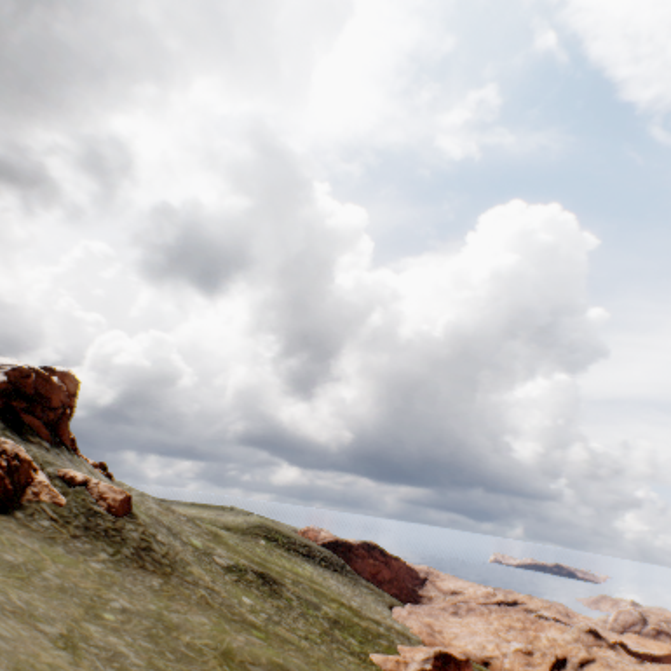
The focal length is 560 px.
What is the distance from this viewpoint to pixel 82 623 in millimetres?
19592

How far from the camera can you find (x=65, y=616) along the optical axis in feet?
62.5

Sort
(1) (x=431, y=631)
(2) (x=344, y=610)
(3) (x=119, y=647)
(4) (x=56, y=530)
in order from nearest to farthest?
(3) (x=119, y=647)
(4) (x=56, y=530)
(2) (x=344, y=610)
(1) (x=431, y=631)

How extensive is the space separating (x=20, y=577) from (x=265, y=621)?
17862mm

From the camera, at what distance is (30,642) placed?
14150 mm

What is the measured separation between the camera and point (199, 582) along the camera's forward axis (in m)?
33.5

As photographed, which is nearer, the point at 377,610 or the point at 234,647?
the point at 234,647

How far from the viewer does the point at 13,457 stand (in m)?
30.5

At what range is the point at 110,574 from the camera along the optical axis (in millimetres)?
27525

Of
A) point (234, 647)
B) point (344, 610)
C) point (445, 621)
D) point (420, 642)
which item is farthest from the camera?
point (445, 621)

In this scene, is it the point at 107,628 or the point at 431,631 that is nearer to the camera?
the point at 107,628

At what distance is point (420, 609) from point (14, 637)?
2791 inches

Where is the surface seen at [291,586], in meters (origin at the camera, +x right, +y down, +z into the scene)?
(-4.27, 24.31, 51.42)

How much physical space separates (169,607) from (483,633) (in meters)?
53.4

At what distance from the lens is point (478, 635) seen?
6588 centimetres

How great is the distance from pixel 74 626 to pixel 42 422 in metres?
23.7

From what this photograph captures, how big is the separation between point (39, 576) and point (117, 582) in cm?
516

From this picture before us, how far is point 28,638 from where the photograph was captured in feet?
47.2

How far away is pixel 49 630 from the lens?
16.7 m

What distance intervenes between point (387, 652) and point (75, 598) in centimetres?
3186

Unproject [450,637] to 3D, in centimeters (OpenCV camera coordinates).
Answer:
(1345, 3594, 6371)

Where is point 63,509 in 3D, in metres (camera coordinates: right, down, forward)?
(-15.94, 10.35, 31.16)

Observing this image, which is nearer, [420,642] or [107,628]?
[107,628]
